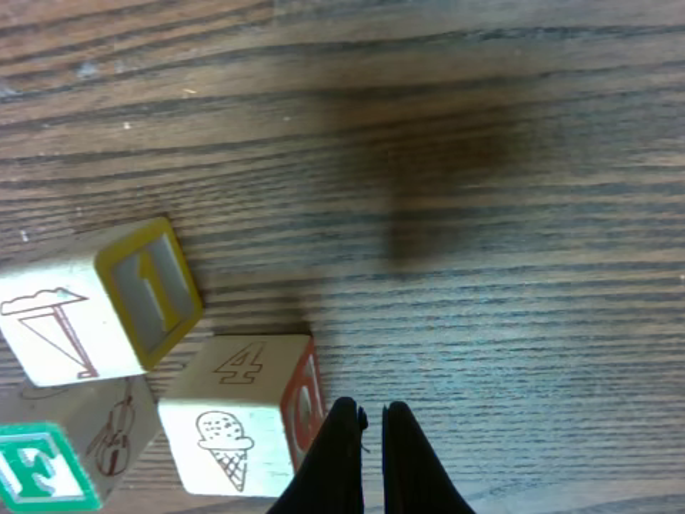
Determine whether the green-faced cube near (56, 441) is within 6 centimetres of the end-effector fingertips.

no

